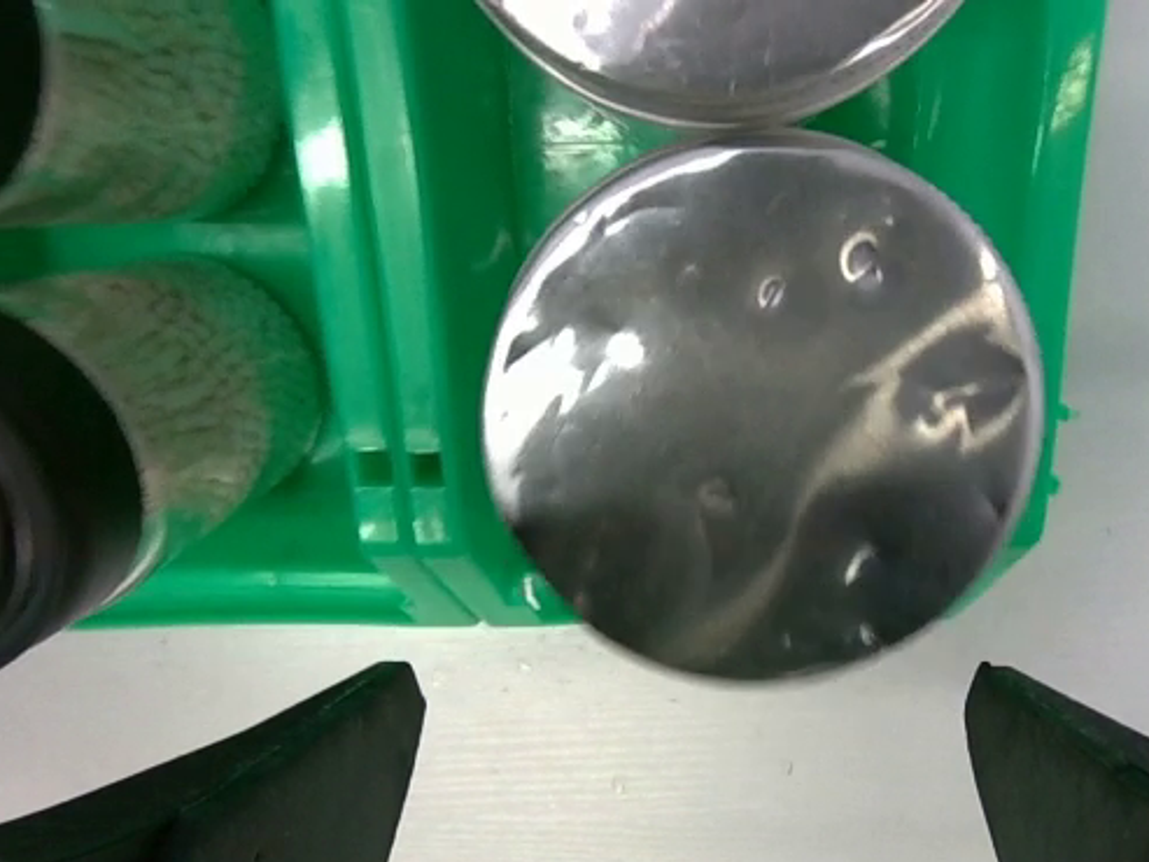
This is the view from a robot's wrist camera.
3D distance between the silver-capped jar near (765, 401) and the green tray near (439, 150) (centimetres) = 8
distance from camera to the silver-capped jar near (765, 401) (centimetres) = 12
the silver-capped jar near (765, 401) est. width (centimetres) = 8
